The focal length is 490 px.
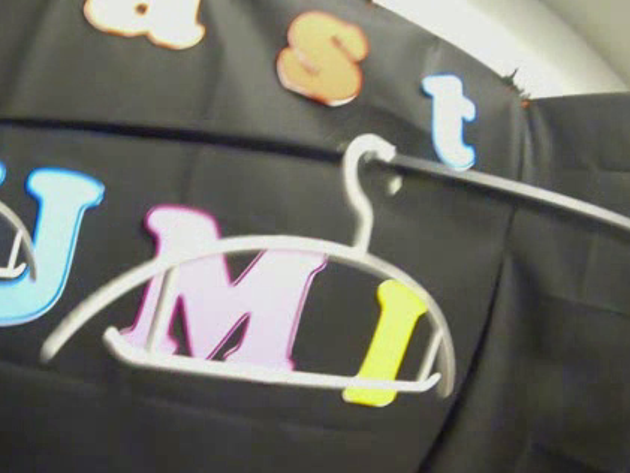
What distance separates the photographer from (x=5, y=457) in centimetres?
60.9

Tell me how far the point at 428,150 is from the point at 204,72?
532 mm

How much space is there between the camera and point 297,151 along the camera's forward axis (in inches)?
13.96

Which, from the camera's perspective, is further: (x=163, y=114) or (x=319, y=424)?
(x=319, y=424)

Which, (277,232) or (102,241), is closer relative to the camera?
(102,241)

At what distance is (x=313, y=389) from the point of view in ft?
3.002

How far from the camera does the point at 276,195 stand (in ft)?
2.966

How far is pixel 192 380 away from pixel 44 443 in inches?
11.60

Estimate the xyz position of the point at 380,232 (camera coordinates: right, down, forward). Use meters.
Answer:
(0.139, -0.010, 0.996)

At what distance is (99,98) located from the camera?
75.5 centimetres

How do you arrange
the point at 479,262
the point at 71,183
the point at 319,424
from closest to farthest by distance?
1. the point at 71,183
2. the point at 319,424
3. the point at 479,262

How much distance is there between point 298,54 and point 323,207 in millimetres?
364

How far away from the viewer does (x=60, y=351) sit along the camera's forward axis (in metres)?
0.677

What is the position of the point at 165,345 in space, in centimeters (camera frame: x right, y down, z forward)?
(-25.2, 21.3, 77.6)

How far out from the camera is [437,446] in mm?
1100

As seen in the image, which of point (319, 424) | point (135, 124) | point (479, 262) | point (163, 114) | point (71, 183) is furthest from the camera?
point (479, 262)

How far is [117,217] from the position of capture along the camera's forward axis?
0.751m

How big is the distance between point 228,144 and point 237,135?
0.011 meters

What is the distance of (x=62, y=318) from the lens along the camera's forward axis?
0.685 m

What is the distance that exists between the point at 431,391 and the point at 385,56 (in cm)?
85.9

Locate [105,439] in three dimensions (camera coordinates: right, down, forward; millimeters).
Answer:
(-337, 405, 704)

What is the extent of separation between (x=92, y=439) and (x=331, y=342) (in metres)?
0.498

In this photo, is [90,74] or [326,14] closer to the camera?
[90,74]
